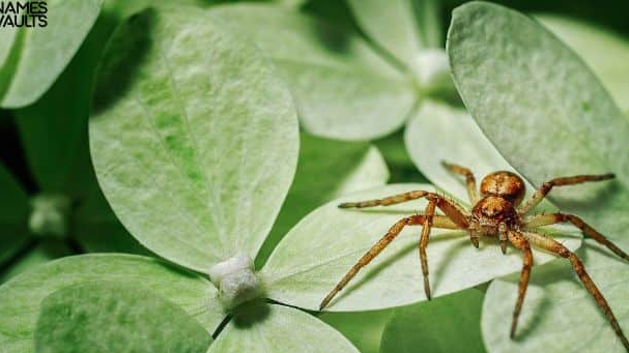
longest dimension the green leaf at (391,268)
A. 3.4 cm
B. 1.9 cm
B
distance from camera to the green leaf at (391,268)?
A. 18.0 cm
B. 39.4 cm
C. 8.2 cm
C
